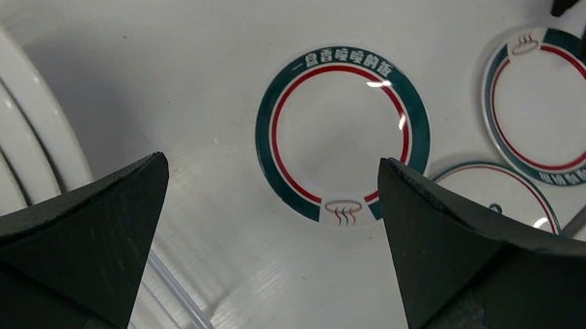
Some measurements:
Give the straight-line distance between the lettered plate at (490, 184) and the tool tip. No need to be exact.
40 centimeters away.

